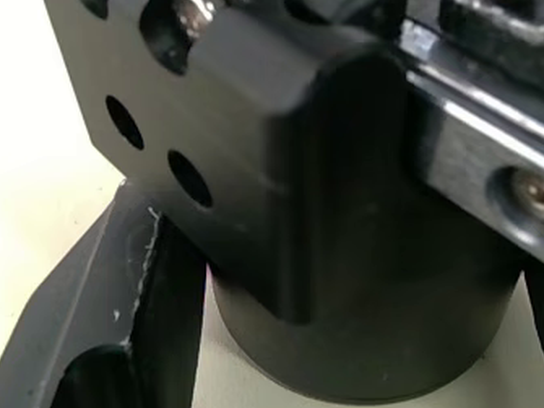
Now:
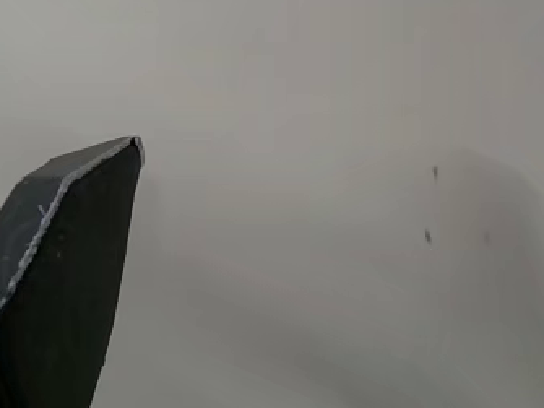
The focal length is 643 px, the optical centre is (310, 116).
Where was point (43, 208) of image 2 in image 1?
on the gripper
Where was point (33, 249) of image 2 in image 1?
on the gripper
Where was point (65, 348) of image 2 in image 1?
on the gripper
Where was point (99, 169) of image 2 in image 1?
on the gripper
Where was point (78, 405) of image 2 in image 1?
on the gripper
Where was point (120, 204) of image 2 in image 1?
on the gripper
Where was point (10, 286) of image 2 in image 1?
on the gripper
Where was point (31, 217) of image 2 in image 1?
on the gripper
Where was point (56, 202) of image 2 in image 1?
on the gripper
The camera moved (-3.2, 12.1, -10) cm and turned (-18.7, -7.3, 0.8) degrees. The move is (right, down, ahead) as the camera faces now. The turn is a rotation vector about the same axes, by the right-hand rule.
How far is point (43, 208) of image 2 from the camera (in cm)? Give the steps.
Match in image 1: it moves with the camera, so can't triangulate
Depth ~ 6.9 cm
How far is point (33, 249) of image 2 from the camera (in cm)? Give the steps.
Match in image 1: it moves with the camera, so can't triangulate
Depth ~ 6.5 cm
